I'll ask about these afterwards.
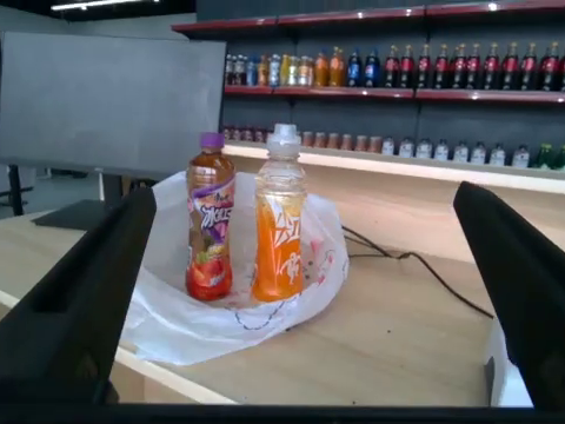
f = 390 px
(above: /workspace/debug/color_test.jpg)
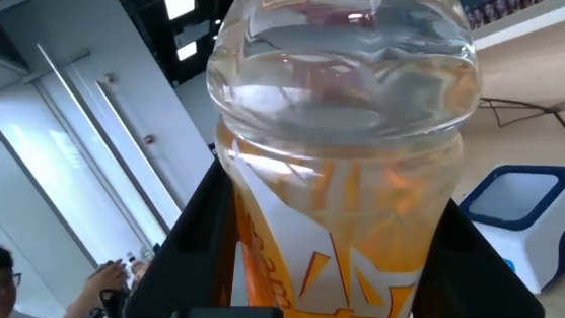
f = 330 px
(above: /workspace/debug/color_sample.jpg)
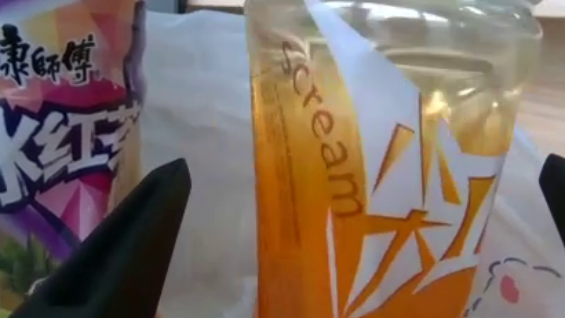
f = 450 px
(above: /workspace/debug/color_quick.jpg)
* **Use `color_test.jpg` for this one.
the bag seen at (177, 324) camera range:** 16.4 inches
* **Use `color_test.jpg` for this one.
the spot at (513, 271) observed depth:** 3.7 inches
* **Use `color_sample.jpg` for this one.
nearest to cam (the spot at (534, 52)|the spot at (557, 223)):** the spot at (557, 223)
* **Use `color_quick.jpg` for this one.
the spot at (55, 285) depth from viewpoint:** 3.2 inches
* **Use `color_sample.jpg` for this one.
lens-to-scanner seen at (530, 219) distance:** 11.5 inches
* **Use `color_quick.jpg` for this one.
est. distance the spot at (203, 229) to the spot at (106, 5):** 6.6 inches
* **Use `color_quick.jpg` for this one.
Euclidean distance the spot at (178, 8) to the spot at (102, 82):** 12.1 inches
